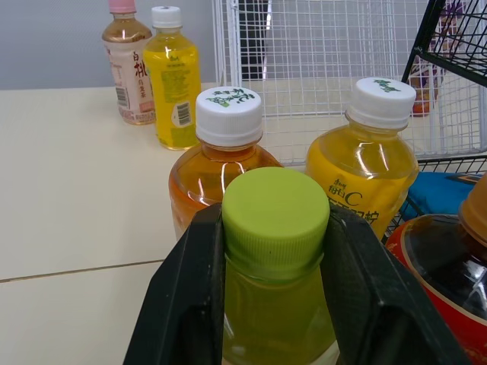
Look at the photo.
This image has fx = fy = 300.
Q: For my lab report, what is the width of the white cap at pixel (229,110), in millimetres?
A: About 26 mm, judging by the image.
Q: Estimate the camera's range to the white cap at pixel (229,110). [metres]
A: I'd estimate 0.113 m.
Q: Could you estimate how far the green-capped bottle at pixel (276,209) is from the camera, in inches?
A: Maybe 3.3 in.
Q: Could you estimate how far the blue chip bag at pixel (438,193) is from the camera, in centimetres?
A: I'd say 21.6 cm.
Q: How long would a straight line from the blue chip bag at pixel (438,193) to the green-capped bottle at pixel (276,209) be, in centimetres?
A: I'd say 18.8 cm.
